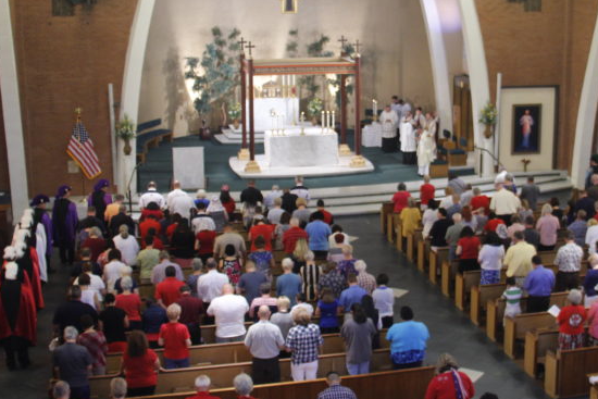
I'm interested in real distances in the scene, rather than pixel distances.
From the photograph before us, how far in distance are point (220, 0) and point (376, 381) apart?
699 inches

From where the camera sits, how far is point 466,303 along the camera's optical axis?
11902mm

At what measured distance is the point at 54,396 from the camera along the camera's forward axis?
713 cm

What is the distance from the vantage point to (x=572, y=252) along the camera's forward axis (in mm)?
10956

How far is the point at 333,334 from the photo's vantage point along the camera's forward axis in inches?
374

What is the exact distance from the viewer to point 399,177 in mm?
19089

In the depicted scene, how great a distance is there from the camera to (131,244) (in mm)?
11606

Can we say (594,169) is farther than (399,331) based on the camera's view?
Yes

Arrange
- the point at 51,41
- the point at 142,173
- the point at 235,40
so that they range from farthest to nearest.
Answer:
the point at 235,40 > the point at 142,173 > the point at 51,41

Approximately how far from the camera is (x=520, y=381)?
982 cm

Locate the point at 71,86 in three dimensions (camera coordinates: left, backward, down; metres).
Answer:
(4.18, -17.06, -2.09)

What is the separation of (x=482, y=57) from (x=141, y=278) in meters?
10.2

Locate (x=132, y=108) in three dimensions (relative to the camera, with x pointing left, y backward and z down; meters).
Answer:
(3.14, -17.46, -1.74)

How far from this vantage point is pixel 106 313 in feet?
29.9

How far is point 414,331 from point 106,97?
1042 centimetres

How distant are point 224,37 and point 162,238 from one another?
13.0 meters

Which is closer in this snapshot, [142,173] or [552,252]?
[552,252]

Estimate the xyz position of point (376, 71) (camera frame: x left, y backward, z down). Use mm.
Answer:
(-2176, -25197, -3592)

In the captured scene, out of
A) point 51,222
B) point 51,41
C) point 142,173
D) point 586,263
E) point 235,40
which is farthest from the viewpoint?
point 235,40

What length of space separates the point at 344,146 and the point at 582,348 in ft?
42.1

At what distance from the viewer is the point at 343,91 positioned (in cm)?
2020

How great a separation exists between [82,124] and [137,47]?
175cm
